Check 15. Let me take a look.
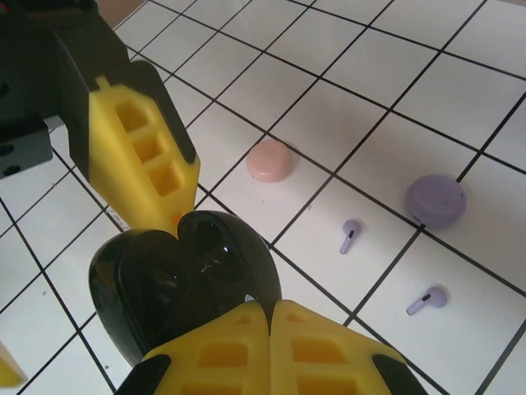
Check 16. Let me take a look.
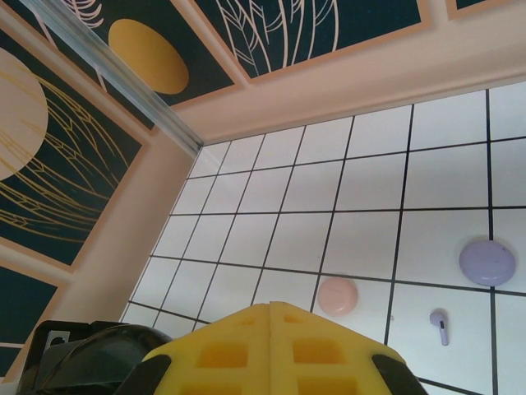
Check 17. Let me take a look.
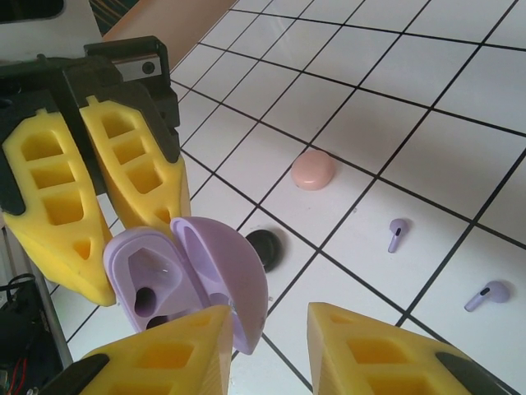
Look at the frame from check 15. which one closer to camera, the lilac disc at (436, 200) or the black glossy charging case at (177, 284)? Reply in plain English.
Should be the black glossy charging case.
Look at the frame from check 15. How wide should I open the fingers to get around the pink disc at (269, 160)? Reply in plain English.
5.0 cm, roughly.
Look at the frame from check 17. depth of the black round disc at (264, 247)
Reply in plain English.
34.7 cm or so.
